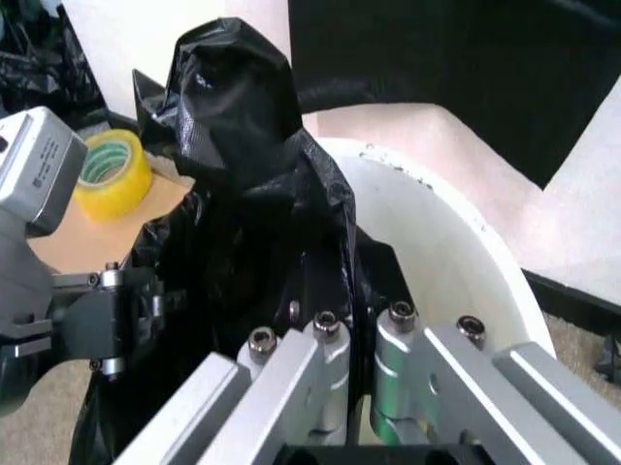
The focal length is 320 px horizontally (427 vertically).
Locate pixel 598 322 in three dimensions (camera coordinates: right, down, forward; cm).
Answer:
(40.8, 9.3, 43.6)

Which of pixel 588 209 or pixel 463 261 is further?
pixel 588 209

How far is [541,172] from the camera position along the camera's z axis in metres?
0.301

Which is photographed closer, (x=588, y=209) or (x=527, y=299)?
(x=527, y=299)

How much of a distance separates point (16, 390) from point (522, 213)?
1.582 feet

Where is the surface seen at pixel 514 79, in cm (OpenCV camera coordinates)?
(19.3, -10.7, 29.0)

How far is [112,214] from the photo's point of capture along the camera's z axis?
0.497 metres

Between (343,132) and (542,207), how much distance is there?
262 millimetres

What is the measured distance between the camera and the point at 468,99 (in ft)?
1.101

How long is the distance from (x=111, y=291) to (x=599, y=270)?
526 mm

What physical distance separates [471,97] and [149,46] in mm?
476

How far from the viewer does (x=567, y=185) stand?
0.357 meters

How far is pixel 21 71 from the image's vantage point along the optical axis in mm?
689

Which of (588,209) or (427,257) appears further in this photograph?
(588,209)

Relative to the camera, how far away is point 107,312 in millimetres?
138

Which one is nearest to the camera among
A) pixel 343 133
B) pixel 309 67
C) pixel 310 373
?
pixel 310 373

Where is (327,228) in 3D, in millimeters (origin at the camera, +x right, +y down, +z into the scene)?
(8, -2, 128)

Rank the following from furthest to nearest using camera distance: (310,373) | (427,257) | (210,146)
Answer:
(427,257) > (210,146) > (310,373)

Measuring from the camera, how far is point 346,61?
1.123 feet

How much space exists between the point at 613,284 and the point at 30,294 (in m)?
0.574

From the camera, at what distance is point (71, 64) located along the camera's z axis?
72.2 cm

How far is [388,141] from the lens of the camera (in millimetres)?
429

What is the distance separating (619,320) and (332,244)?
0.517 meters
